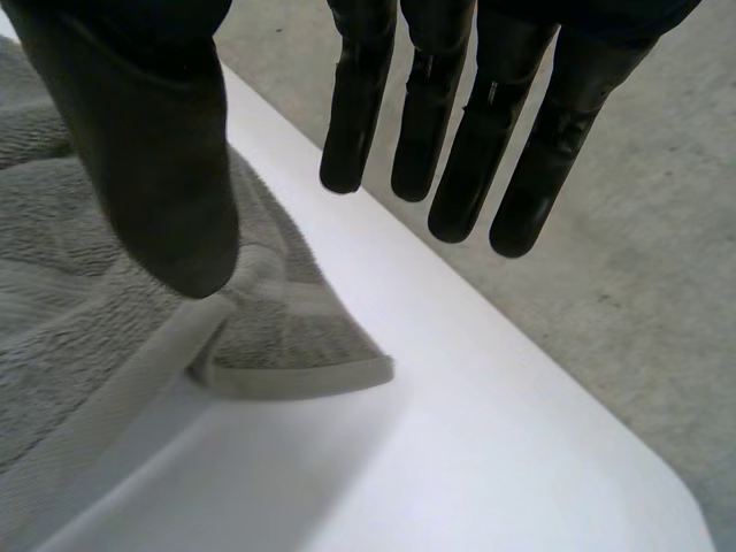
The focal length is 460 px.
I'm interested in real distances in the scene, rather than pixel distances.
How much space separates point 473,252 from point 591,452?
29.0 centimetres

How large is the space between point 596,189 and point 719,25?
7.89 inches

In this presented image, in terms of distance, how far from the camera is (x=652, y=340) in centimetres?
56.1

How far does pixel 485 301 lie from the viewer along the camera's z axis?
629mm

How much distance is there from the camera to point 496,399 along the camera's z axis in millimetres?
425

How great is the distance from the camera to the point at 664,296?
0.548 m

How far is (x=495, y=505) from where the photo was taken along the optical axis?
30.7 cm

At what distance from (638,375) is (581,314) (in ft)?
0.338

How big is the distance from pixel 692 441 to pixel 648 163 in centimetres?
34.9

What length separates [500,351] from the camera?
0.525 metres

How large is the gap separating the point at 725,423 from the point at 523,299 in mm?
273

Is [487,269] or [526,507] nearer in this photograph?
[526,507]

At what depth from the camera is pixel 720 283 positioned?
1.707 ft

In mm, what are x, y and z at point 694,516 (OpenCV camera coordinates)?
(374, 277, 509)

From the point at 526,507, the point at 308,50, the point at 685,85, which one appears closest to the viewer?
the point at 526,507

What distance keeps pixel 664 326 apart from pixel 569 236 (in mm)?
156

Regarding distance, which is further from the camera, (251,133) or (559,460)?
(251,133)

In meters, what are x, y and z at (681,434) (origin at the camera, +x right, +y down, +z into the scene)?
(0.400, 0.204, 0.565)

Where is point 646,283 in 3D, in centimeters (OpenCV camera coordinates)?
(34.8, 1.4, 55.4)

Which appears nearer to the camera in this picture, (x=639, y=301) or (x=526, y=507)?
(x=526, y=507)

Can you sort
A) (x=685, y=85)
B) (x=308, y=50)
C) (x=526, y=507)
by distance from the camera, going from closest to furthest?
(x=526, y=507), (x=685, y=85), (x=308, y=50)

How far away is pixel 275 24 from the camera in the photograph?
71.3 cm

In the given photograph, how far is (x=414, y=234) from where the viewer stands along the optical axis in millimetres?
671
